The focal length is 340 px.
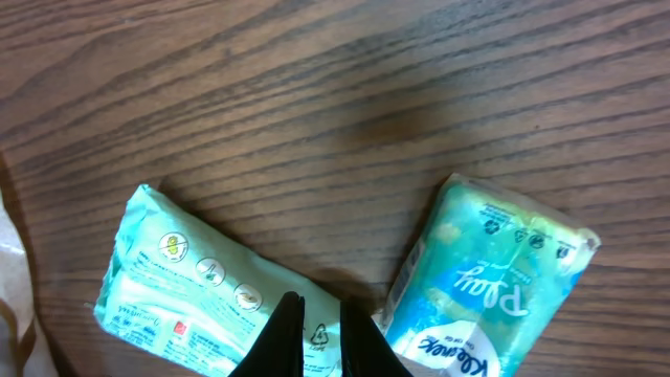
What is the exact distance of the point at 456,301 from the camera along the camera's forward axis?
0.124 metres

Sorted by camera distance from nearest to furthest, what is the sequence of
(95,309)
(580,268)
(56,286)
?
(580,268), (95,309), (56,286)

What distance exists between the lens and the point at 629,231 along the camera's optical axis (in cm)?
13.1

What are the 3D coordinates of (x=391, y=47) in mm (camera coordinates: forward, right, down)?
(132, 23, -54)

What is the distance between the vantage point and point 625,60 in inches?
4.63

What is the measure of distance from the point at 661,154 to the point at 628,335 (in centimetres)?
7.6

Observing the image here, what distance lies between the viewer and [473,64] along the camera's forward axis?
0.418 feet

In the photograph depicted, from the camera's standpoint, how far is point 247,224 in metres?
0.165

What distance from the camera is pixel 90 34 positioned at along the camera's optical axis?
15.7 cm

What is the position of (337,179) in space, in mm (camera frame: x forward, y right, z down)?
(150, 2, -3)

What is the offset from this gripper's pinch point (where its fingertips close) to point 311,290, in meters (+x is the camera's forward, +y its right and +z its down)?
(0.063, -0.009, 0.013)

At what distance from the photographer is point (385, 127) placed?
14.0 centimetres

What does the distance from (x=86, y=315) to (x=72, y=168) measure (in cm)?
9.2

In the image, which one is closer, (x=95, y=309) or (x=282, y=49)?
(x=282, y=49)

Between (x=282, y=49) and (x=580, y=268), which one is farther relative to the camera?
(x=282, y=49)

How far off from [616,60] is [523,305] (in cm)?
9.2

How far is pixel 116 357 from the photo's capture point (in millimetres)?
207

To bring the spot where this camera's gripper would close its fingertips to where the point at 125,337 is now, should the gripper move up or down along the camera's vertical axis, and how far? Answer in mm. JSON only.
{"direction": "down", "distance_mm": 38}

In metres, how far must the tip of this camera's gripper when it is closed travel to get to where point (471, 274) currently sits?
0.056

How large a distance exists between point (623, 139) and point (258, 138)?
14.3 centimetres

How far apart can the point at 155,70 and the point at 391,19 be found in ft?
0.351

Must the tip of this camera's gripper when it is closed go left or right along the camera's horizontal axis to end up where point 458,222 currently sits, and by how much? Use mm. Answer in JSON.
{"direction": "right", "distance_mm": 44}

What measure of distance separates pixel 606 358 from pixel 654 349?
0.69 inches

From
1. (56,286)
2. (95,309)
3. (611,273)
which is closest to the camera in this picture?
(611,273)

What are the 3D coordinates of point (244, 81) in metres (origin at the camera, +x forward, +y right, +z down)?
(0.147, -0.038, -0.046)

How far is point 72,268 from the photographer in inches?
7.72

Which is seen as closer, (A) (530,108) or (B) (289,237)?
(A) (530,108)
